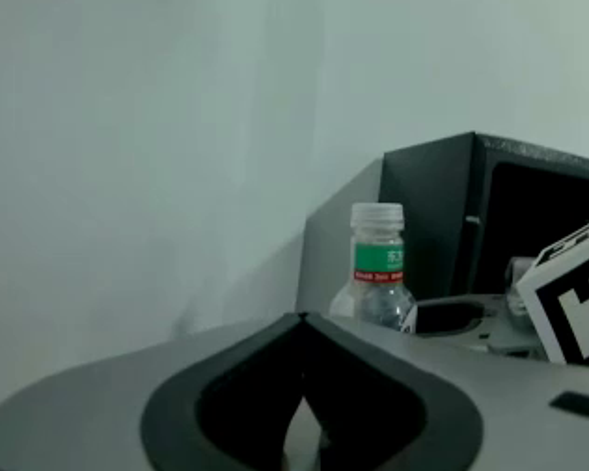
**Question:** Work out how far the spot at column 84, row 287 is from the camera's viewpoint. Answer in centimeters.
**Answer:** Looks like 24.6 cm.

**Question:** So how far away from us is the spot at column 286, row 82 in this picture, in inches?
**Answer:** Around 21.3 in.

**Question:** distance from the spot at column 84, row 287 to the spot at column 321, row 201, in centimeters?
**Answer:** About 51.8 cm apart.

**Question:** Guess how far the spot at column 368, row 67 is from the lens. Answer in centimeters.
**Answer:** Looks like 58.4 cm.

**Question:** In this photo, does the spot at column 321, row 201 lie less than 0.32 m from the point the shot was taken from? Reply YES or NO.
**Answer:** NO

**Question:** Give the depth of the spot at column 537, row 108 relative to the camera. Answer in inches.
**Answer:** 23.5 in, roughly.

